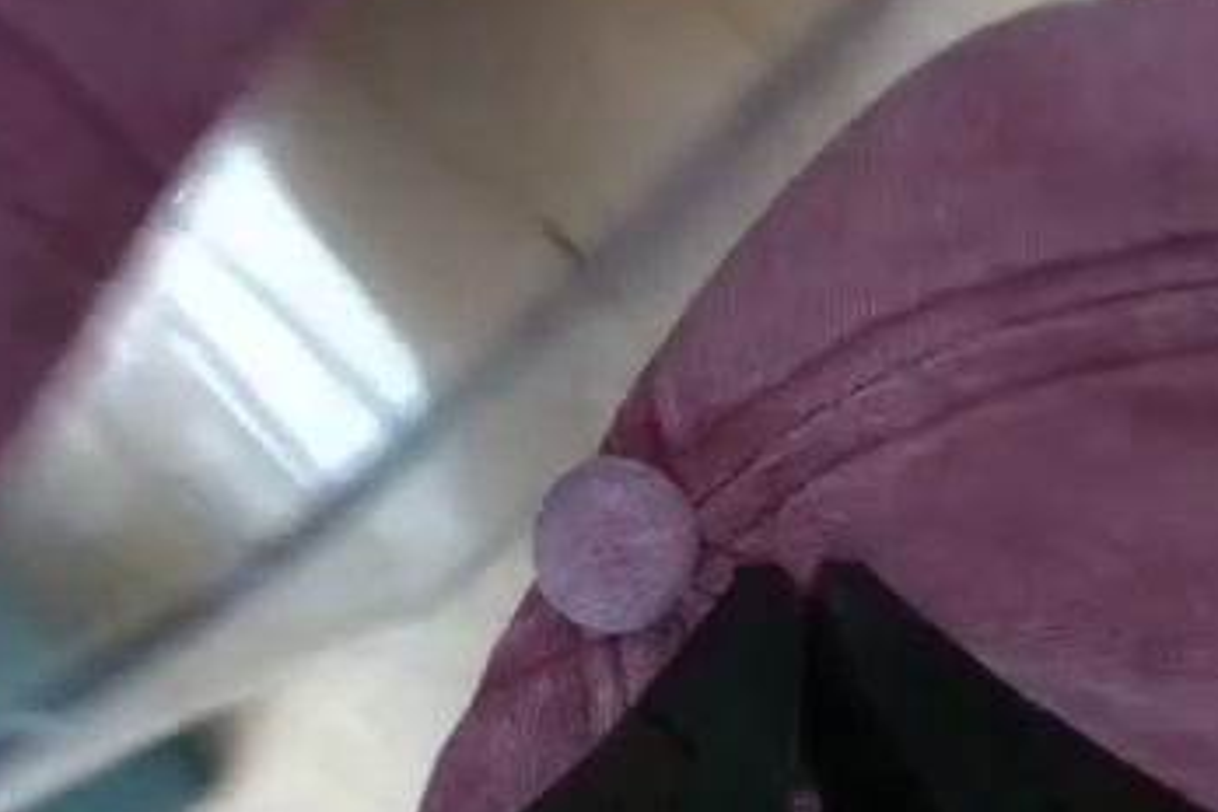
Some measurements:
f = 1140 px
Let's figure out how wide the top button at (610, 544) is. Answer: 1.6 cm
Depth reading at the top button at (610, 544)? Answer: 10.6 cm
